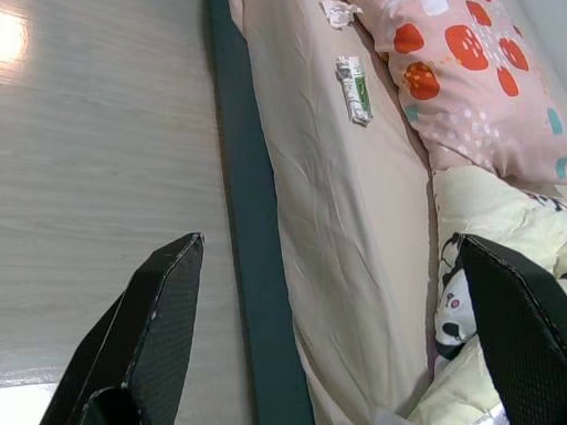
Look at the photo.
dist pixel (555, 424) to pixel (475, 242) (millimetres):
43
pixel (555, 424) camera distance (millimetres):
75
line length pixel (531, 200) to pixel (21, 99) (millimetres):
947
